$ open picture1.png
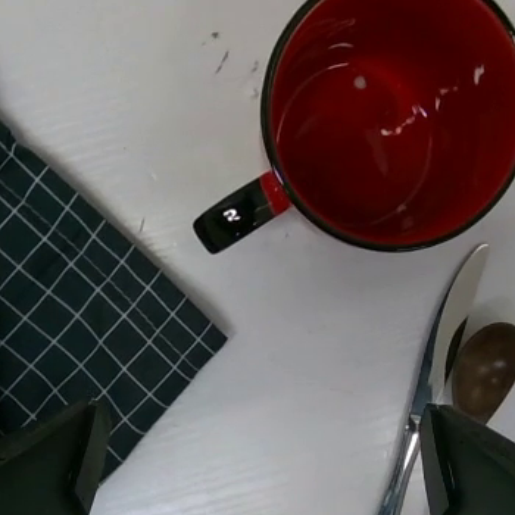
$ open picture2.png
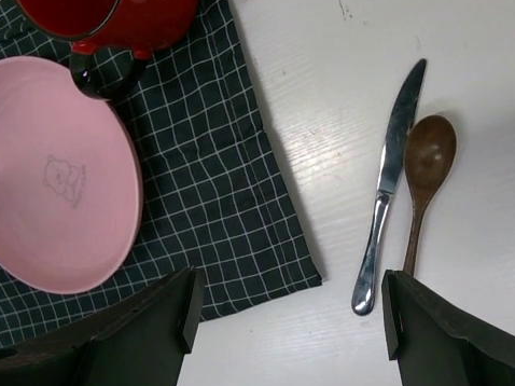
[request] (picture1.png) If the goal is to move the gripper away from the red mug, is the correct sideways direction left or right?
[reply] left
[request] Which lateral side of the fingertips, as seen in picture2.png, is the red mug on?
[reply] left
